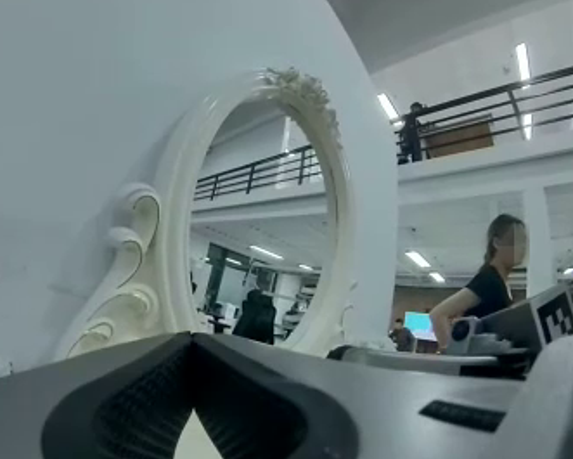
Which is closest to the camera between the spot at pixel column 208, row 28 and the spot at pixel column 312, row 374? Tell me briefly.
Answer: The closer one is the spot at pixel column 312, row 374.
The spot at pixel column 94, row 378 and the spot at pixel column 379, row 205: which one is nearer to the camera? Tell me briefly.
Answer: The spot at pixel column 94, row 378, it seems.
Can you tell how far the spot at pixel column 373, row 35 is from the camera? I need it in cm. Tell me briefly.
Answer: Roughly 424.8cm.
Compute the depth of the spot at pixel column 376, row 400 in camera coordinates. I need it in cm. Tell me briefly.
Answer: Roughly 6.6cm.
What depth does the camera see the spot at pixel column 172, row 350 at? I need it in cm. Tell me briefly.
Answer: 9.1cm from the camera.
